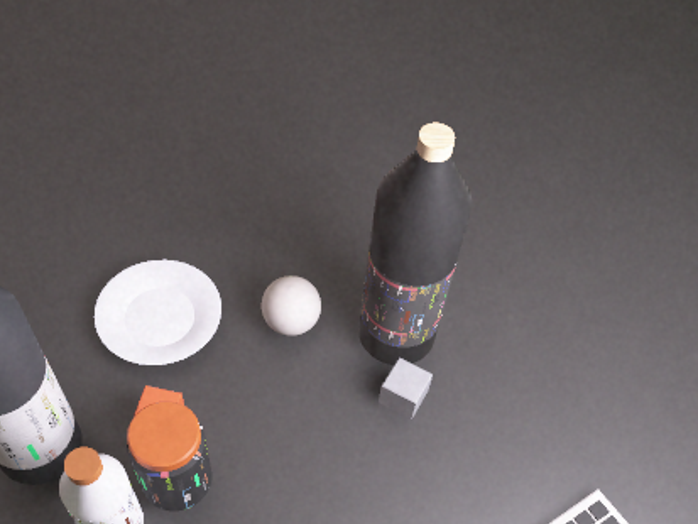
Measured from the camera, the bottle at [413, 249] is 78 cm away.
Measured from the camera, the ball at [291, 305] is 91 cm away.
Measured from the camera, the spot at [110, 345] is 92 cm away.
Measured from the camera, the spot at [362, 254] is 104 cm away.
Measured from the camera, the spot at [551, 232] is 107 cm away.
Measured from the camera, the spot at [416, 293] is 83 cm away.
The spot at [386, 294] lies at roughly 85 cm from the camera.
